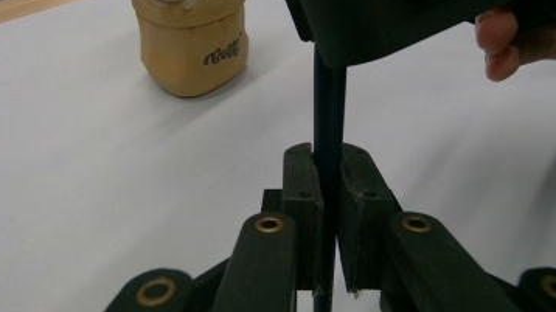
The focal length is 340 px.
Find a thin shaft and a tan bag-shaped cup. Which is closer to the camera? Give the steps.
Thin shaft: pixel (328, 76), depth ~ 7.2 cm
Tan bag-shaped cup: pixel (193, 39), depth ~ 22.8 cm
Compare the depths: 7.2 < 22.8
Answer: thin shaft
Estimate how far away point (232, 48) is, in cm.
25.4
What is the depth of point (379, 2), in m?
0.056
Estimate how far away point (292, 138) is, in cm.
24.4
